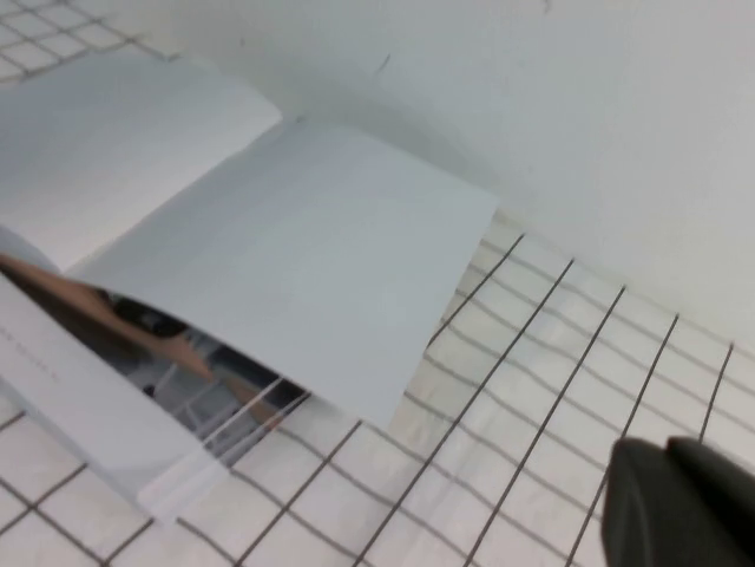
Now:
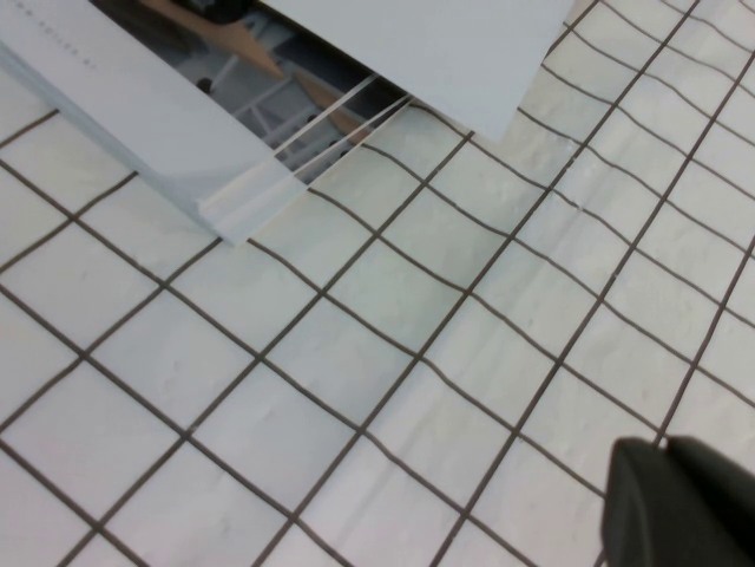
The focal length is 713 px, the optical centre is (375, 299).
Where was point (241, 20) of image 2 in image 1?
[181, 334]
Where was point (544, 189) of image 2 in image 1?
[423, 463]
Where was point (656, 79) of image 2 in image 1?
[514, 363]
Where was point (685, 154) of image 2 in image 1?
[538, 427]
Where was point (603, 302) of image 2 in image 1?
[471, 562]
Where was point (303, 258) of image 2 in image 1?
[222, 534]
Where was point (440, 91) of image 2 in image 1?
[337, 388]
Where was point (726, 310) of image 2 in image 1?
[572, 563]
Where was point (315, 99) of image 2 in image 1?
[238, 396]
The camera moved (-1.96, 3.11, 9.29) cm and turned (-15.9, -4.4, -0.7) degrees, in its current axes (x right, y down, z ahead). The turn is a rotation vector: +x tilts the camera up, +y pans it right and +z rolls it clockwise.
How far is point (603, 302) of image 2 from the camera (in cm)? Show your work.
Match in image 1: (471, 562)
Lens distortion: small
Without the rotation = (471, 562) rotated by (15.9, 4.4, 0.7) degrees = (518, 356)
Parallax in x = 518 - 603 = -85 px
Pixels from centre = 518 - 375 = 143 px
Depth = (focal length * move right - pixels from centre * move ahead) / parallax = (713 * (-1.96) - 143 * 9.29) / (-85) = (-1397.48 - 1328.47) / (-85) = -2725.95 / (-85) = 32.1 cm
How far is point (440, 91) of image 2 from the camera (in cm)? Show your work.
Match in image 1: (337, 388)
Lens distortion: small
Without the rotation = (337, 388) rotated by (15.9, 4.4, 0.7) degrees = (392, 189)
Parallax in y = 189 - 91 = 98 px
Pixels from centre = 189 - 299 = -110 px
Depth = (focal length * move down - pixels from centre * move ahead) / parallax = (713 * 3.11 - (-110) * 9.29) / 98 = (2217.43 - (-1021.9)) / 98 = 3239.33 / 98 = 33.1 cm
